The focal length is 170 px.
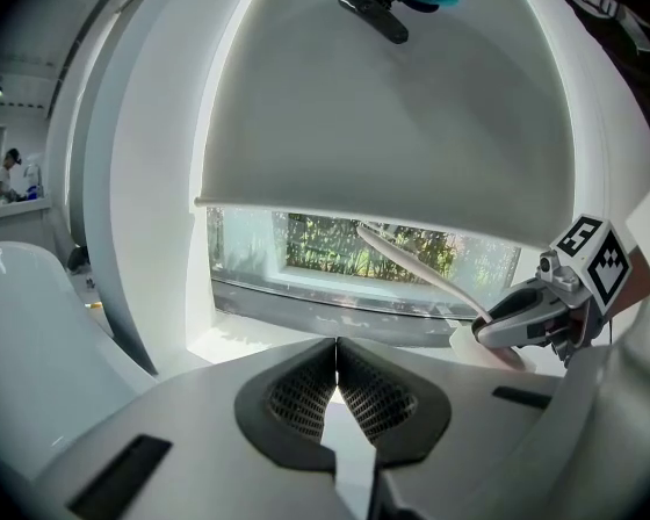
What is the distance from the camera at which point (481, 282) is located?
1.623 ft

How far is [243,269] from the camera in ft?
2.08

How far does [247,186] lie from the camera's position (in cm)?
28.8

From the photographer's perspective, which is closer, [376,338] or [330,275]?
[376,338]

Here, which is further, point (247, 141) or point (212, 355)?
point (212, 355)

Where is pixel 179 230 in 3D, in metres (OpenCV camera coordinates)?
(-0.300, -0.058, 0.304)

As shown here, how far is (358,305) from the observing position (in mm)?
522

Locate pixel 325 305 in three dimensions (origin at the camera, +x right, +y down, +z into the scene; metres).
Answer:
(0.001, 0.137, 0.513)

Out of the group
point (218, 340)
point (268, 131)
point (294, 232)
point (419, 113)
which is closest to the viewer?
point (419, 113)

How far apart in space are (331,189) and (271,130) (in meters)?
0.16

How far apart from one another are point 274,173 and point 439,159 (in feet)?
0.88

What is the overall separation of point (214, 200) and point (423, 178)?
37.6 cm

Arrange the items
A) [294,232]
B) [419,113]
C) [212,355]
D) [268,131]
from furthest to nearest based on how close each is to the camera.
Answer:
[294,232] > [212,355] > [268,131] > [419,113]

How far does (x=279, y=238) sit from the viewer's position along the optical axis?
23.32 inches

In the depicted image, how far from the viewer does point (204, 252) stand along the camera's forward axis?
0.39 meters

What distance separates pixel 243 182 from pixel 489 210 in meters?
0.43

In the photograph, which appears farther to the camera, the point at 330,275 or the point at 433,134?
the point at 330,275

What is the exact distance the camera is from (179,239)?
0.31m

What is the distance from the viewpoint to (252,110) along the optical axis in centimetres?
25.6

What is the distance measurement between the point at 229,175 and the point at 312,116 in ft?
0.61

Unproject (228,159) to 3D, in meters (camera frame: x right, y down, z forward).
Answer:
(-0.189, -0.191, 0.287)

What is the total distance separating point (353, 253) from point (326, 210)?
310mm

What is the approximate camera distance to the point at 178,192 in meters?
0.28
